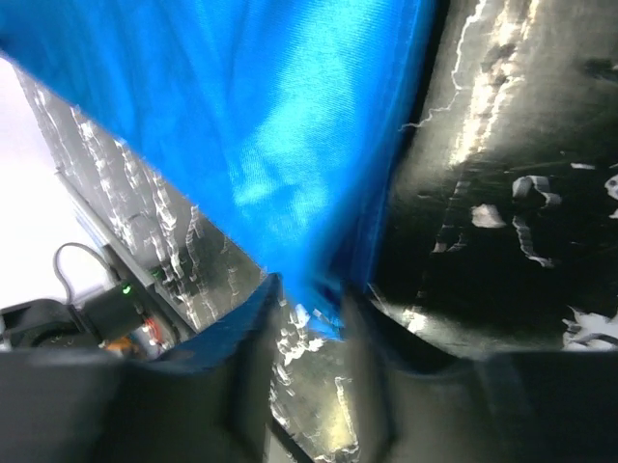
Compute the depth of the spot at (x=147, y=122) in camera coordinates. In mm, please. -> 216mm
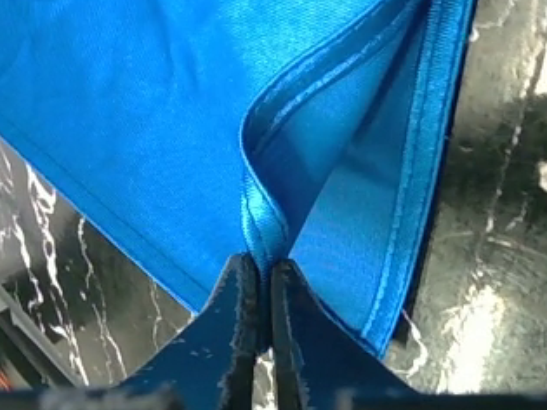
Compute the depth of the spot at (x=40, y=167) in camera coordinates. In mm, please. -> 266mm
